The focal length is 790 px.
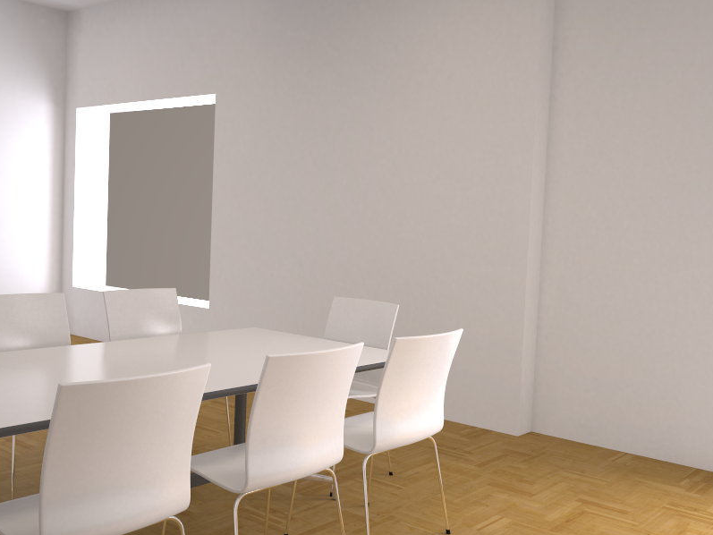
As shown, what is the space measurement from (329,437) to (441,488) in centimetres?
86

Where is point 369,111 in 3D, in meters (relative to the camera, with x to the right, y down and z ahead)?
(0.10, -1.18, 6.00)

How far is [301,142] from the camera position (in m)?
6.47

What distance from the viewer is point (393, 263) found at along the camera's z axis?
586 centimetres

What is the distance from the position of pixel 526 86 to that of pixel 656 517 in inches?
109

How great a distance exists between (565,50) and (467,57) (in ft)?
2.20

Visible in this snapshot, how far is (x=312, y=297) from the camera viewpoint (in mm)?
6412

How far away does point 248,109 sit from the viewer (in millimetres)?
6880

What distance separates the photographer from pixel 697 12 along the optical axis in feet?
15.0

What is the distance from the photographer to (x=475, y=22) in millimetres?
5370

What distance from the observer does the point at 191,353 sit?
3.70m

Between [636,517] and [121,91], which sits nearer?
[636,517]

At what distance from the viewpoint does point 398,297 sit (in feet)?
19.2

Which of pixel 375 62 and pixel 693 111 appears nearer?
pixel 693 111

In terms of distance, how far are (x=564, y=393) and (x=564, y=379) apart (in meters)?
0.09

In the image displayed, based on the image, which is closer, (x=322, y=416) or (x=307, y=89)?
(x=322, y=416)

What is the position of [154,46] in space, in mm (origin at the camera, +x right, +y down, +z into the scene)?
(-1947, -2128, 7747)

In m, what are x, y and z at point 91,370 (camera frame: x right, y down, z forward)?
(-1.06, 0.41, 3.23)

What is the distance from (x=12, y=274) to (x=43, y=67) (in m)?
2.22

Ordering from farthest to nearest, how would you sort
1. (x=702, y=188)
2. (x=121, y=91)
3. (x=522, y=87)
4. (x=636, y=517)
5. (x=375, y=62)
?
(x=121, y=91)
(x=375, y=62)
(x=522, y=87)
(x=702, y=188)
(x=636, y=517)

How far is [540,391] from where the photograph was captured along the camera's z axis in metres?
5.28

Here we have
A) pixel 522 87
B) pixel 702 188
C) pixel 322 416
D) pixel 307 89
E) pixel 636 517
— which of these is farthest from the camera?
pixel 307 89

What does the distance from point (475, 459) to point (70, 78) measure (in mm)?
6436
